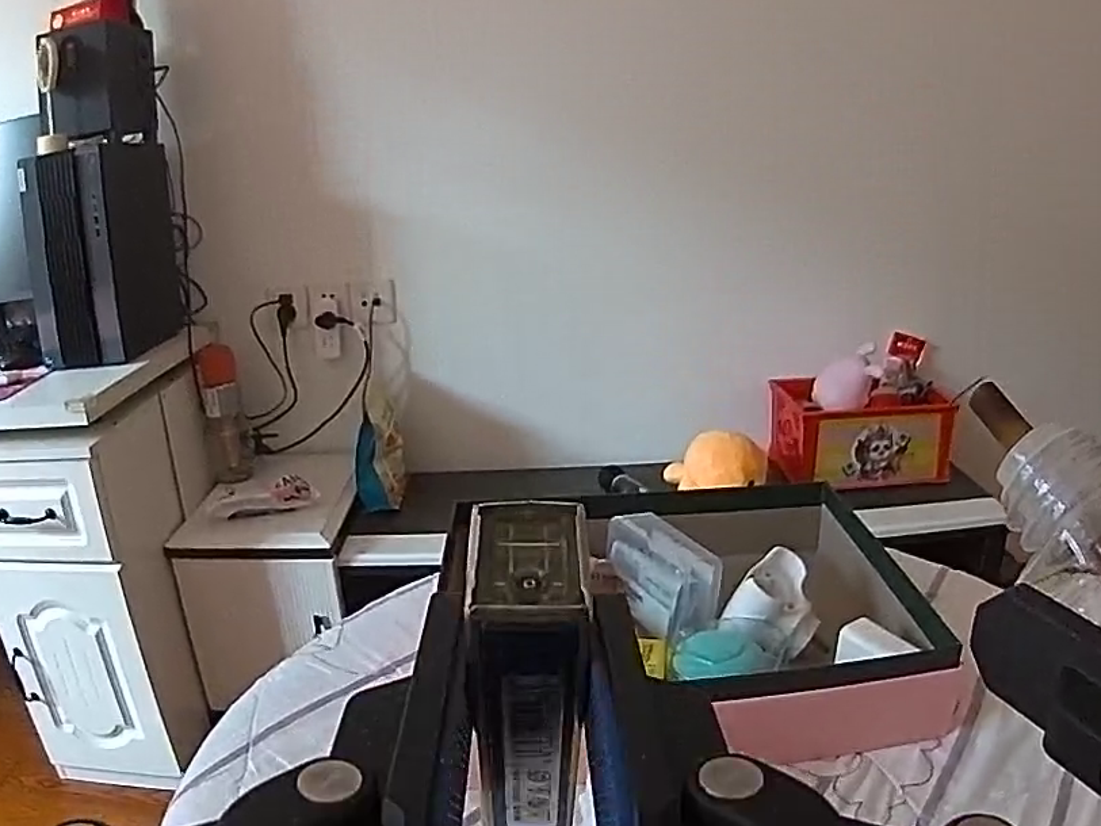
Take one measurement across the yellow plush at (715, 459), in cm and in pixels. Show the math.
Actual span ~ 15.5 cm
Edge pixels: (677, 461), (767, 457)
Span in pixels = sqrt((767 - 677)**2 + (461 - 457)**2) = 90 px
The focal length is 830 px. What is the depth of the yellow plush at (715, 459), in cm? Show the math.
Distance = focal length * actual span / span in pixels = 830 * 15.5 / 90 = 142.9 cm
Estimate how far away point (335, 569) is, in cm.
129.0
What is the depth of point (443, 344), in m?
1.579
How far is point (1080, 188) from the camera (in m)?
1.487
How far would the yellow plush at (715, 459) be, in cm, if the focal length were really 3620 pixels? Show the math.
Distance = focal length * actual span / span in pixels = 3620 * 15.5 / 90 = 623.4 cm
